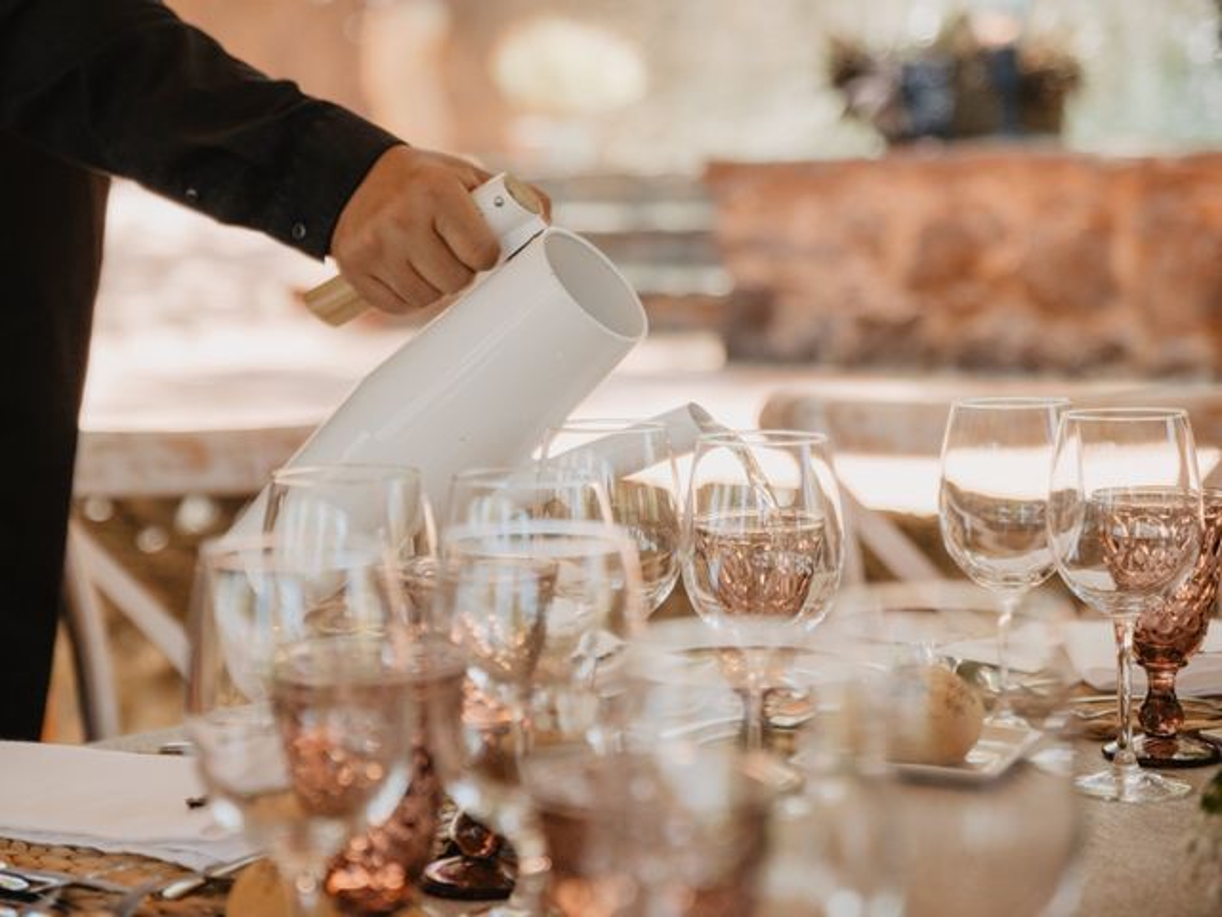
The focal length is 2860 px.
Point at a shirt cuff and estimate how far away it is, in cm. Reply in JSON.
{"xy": [325, 176], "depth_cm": 167.5}
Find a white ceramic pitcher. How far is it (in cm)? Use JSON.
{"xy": [487, 360], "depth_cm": 153.5}
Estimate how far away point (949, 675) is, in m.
1.249
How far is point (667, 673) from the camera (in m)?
1.088
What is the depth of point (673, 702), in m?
1.086
